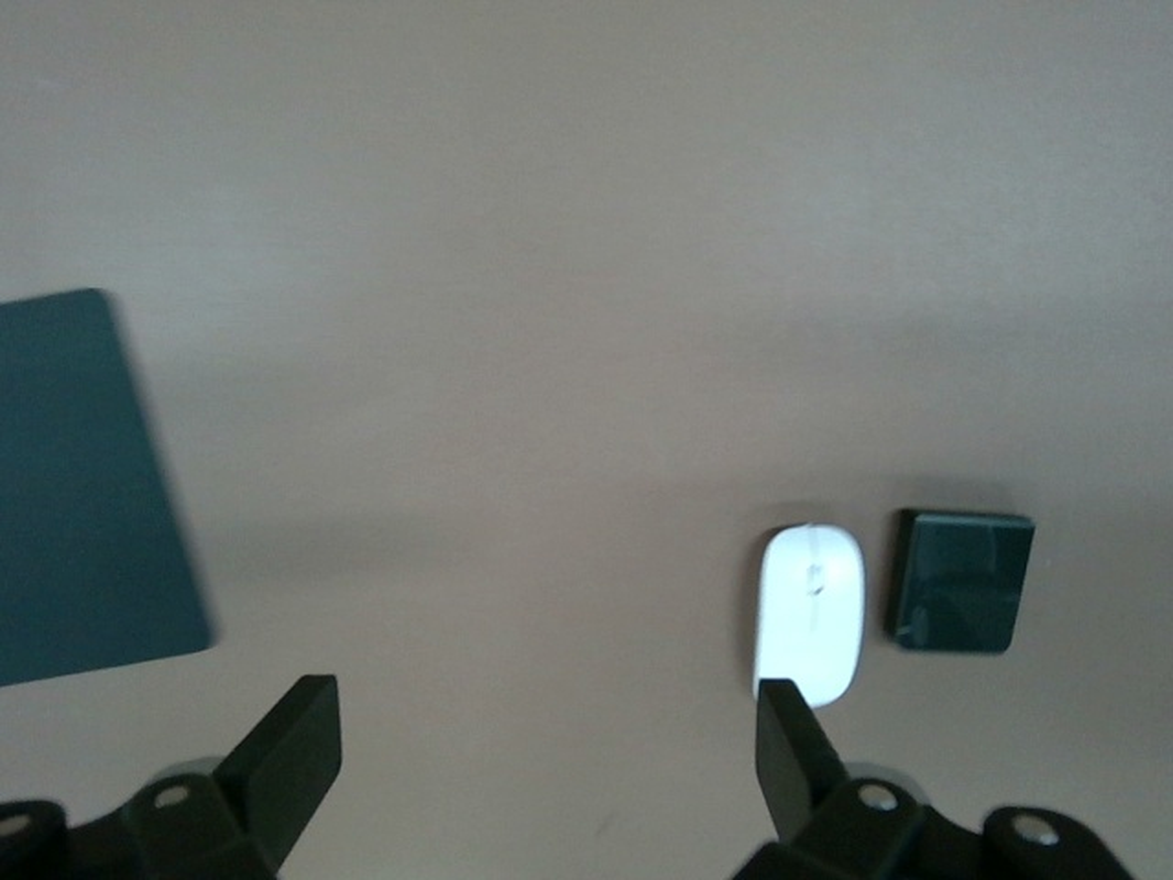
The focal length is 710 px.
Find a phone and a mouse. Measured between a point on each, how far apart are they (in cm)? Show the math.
Phone: at (963, 580), depth ≈ 40.5 cm
Mouse: at (807, 615), depth ≈ 39.1 cm
Difference across the image ≈ 9.6 cm
Depth difference = 40.5 - 39.1 = 1.4 cm
Straight-line distance = √(difference across the image² + depth difference²) = √(9.6² + 1.4²) = 9.7 cm
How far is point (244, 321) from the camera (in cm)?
37.2
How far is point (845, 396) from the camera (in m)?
0.39
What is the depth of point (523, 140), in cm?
36.0
